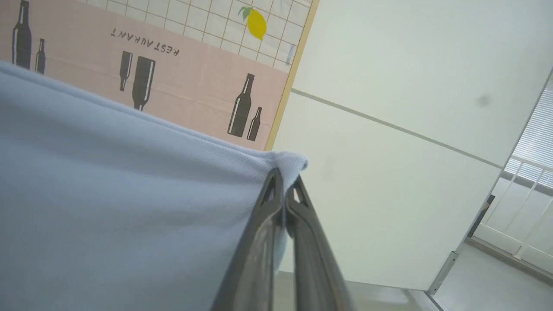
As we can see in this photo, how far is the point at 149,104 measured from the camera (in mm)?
619

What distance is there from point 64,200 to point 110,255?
52 millimetres

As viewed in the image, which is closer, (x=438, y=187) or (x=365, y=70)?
(x=365, y=70)

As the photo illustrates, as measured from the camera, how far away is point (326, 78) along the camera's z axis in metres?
0.785

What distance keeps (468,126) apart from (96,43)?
1.420 meters

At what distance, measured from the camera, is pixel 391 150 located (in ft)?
3.002

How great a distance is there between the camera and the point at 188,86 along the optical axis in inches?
25.04

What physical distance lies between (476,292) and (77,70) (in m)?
2.654

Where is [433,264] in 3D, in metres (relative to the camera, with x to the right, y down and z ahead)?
(0.861, 0.603, 1.133)

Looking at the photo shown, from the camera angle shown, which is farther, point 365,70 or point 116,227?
point 365,70

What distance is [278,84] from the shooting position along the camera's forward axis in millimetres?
671

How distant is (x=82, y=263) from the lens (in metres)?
0.148

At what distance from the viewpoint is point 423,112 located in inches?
34.67

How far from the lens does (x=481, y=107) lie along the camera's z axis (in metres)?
0.912

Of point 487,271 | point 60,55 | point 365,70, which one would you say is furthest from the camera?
point 487,271

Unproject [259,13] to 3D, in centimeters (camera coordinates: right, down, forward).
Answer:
(-4.8, -40.7, 60.9)

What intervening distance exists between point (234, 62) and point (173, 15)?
0.204 metres

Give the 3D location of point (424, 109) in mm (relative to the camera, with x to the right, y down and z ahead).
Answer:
(616, -188, 877)

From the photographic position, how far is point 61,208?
0.146 metres

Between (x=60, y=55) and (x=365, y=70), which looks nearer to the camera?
(x=60, y=55)

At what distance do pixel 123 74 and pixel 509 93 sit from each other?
152.8 centimetres

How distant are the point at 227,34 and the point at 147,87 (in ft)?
0.930

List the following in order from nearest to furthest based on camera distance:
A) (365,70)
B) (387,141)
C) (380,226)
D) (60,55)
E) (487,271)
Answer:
(60,55)
(365,70)
(387,141)
(380,226)
(487,271)
